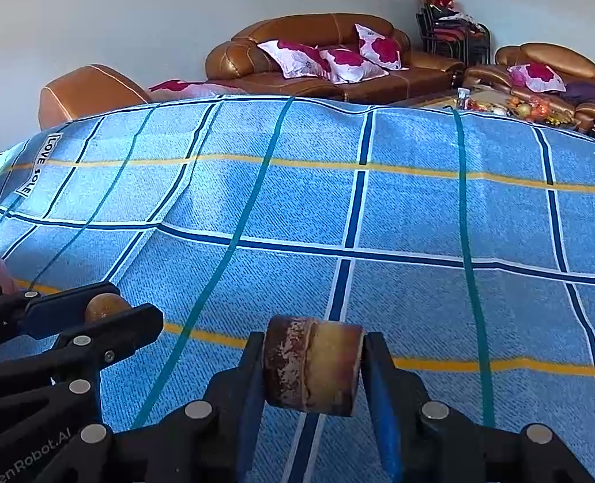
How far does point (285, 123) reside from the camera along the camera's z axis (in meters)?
0.298

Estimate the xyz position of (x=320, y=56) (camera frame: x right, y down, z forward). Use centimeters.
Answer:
(14.2, -124.1, 214.5)

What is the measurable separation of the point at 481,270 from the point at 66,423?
22.2 cm

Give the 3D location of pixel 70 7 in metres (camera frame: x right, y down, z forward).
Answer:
(-1.392, -1.418, 1.456)

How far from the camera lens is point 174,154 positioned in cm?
31.3

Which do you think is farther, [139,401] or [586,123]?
[586,123]

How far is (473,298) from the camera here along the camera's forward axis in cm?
18.4

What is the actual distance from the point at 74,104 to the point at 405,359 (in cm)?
123.7

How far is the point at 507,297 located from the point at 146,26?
8.141ft

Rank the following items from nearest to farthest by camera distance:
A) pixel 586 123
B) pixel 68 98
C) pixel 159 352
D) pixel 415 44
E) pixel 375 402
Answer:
pixel 375 402, pixel 159 352, pixel 68 98, pixel 586 123, pixel 415 44

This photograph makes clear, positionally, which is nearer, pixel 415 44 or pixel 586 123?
pixel 586 123

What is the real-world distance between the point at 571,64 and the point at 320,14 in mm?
2367

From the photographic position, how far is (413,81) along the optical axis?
236.0 cm

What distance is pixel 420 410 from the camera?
2.79 inches

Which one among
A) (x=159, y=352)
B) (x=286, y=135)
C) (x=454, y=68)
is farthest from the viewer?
(x=454, y=68)

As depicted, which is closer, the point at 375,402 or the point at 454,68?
the point at 375,402

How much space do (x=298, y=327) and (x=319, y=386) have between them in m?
0.019

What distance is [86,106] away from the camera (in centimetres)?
94.7

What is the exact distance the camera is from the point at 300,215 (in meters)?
0.254

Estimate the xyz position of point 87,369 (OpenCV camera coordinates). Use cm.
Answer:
(-7.0, 4.2, 9.8)

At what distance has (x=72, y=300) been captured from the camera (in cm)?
14.2

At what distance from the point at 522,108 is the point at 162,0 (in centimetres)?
225.3

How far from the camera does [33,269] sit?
23.8 cm
